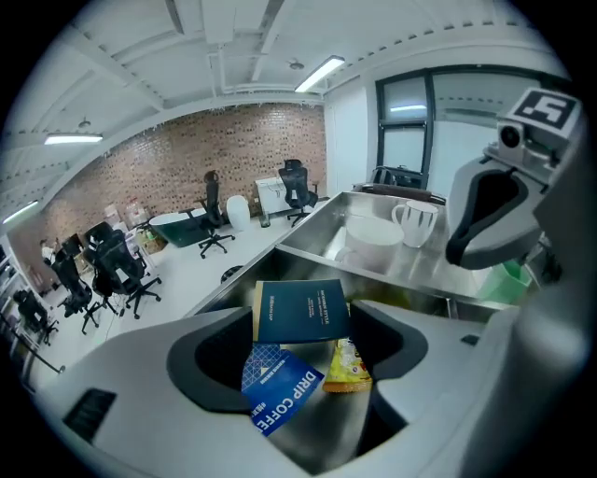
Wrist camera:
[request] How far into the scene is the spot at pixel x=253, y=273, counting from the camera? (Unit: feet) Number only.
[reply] 0.6
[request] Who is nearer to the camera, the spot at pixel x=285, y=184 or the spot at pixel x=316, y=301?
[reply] spot at pixel x=316, y=301
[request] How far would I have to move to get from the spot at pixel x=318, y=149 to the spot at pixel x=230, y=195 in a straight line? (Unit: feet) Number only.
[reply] 7.7
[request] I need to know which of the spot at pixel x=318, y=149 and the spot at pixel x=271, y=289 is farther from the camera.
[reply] spot at pixel x=318, y=149
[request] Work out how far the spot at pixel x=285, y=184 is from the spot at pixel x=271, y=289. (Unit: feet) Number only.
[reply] 8.0
